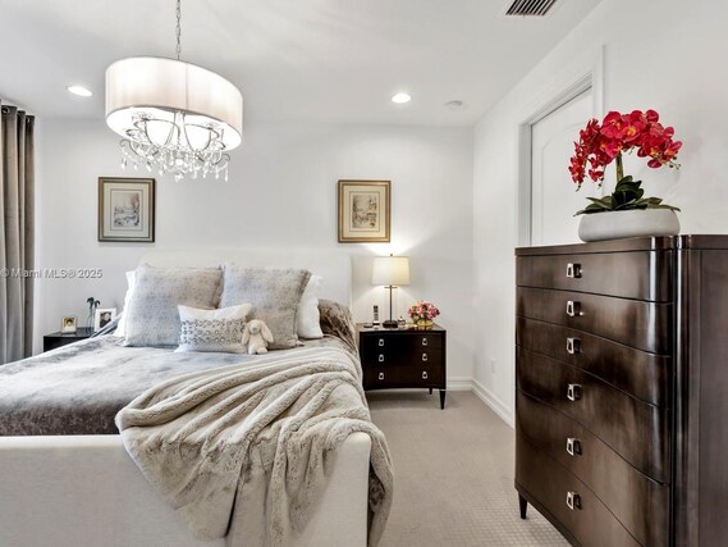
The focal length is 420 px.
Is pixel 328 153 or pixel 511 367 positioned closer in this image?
pixel 511 367

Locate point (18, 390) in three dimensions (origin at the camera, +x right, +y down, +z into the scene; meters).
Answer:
(-1.34, 0.45, 1.57)

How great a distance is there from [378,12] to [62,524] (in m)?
2.50

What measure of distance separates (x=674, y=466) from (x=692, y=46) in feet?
4.96

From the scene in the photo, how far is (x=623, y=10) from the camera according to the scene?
1.99 metres

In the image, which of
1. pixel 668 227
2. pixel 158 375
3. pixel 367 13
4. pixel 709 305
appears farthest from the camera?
pixel 367 13

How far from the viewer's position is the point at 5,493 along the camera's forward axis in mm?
1267

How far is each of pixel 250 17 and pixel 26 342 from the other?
10.3ft

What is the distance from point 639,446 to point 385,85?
2.63 metres

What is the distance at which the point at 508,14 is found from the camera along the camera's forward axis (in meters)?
2.17

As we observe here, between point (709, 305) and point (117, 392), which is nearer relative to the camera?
point (709, 305)

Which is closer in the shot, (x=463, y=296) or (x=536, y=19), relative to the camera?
(x=536, y=19)

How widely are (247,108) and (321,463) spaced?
299 centimetres

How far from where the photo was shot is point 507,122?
3223 millimetres

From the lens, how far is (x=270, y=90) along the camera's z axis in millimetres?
3047

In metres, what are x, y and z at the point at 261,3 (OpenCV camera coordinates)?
(-0.50, -1.32, 2.03)

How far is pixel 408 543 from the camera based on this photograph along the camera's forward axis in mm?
1763

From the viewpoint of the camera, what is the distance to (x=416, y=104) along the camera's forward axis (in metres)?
3.35

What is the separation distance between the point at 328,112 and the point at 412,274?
5.28 ft

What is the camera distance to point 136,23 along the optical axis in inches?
85.7

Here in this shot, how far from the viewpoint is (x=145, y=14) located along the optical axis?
2.10m

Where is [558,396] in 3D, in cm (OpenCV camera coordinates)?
(74, 47, 161)

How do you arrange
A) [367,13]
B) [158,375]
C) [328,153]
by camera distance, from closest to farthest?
[158,375]
[367,13]
[328,153]
